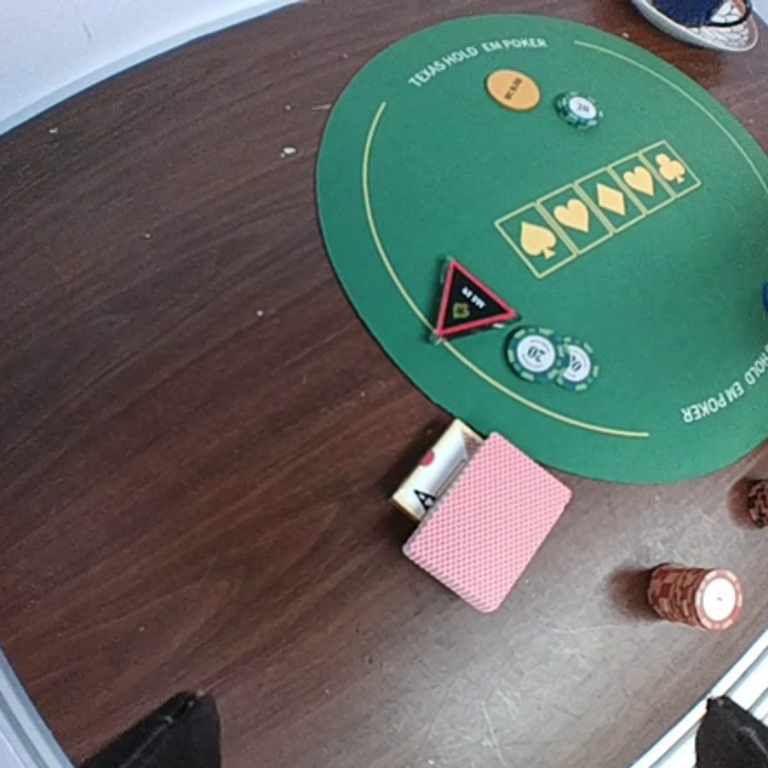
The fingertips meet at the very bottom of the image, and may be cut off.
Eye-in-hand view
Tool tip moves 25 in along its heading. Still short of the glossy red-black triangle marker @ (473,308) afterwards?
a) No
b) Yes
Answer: a) No
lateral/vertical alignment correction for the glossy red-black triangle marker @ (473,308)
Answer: 0.5 in to the right, 0.1 in up
